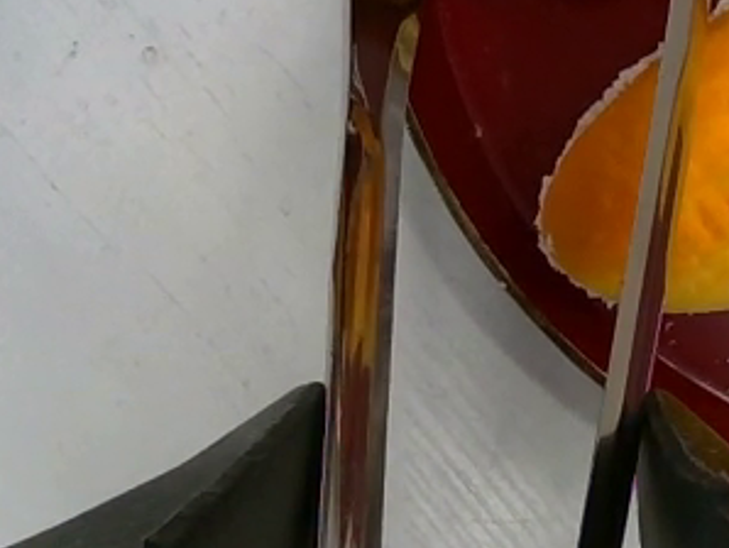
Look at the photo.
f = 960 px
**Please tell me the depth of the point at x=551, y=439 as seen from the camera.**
around 0.233 meters

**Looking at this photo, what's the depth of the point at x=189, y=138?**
around 0.261 meters

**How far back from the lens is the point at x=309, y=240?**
around 0.252 meters

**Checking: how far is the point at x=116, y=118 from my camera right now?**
around 0.267 meters

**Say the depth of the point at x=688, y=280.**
around 0.176 meters

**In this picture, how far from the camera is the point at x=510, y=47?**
around 0.229 meters

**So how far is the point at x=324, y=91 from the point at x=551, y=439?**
around 0.105 meters

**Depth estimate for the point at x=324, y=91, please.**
around 0.250 meters

